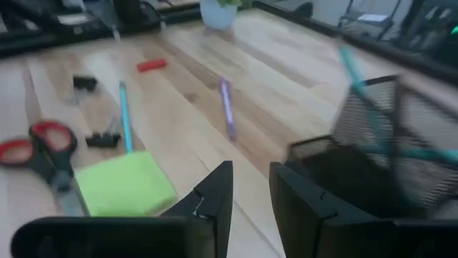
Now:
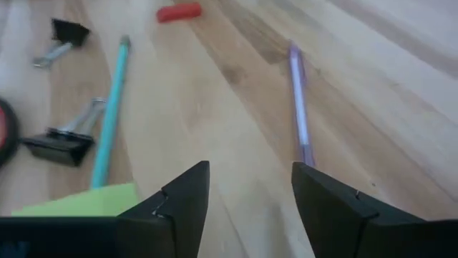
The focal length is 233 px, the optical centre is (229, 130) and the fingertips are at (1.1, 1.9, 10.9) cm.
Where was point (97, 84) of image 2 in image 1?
[111, 109]
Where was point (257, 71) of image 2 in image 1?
[205, 94]
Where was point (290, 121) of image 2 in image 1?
[224, 115]
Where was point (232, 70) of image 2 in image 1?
[190, 95]
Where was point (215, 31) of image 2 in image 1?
[176, 74]
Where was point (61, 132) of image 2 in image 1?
[100, 134]
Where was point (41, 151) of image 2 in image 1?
[93, 143]
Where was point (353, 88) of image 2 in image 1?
[256, 97]
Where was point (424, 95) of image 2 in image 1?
[292, 97]
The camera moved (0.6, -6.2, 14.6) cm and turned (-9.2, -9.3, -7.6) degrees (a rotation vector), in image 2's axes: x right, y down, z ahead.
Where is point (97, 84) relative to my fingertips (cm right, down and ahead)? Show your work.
In image 1: (111, 109)
Lens distortion: small
Corrected for the turn = (111, 109) rotated by (9.2, 9.3, 7.6) degrees = (158, 60)
Shift in x = 158 − 97 = 61 px
Pixels from centre = 158 − 229 = -71 px
Depth = (focal length × move right − pixels from centre × move ahead) / shift = (233 × 0.6 − (-71) × 14.6) / 61 = (139.8 − (-1036.6)) / 61 = 1176.4 / 61 = 19.3 cm
Right of the camera ≈ -11.1 cm
Down from the camera ≈ -3.8 cm
From the fingertips = (right, down, depth) − fingertips = (-11.1, -3.8, 19.3) − (1.1, 1.9, 10.9) = (-12.2, -5.7, 8.4) cm
Between the fingers? no
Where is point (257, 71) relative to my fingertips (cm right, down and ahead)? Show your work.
In image 1: (205, 94)
Lens distortion: small
Corrected for the turn = (205, 94) rotated by (9.2, 9.3, 7.6) degrees = (250, 54)
Shift in y = 54 − 71 = -17 px
Pixels from centre = 54 − 130 = -76 px
Depth = (focal length × move down − pixels from centre × move ahead) / shift = (233 × (-6.2) − (-76) × 14.6) / (-17) = (-1444.6 − (-1109.6)) / (-17) = -335 / (-17) = 19.7 cm
Right of the camera = (x − centre x) × depth / focal length = (257 − 229) × 19.7 / 233 = 2.4 cm
Down from the camera = (y − centre y) × depth / focal length = (71 − 130) × 19.7 / 233 = -5.0 cm
From the fingertips = (right, down, depth) − fingertips = (2.4, -5.0, 19.7) − (1.1, 1.9, 10.9) = (1.3, -6.9, 8.8) cm
Between the fingers? no
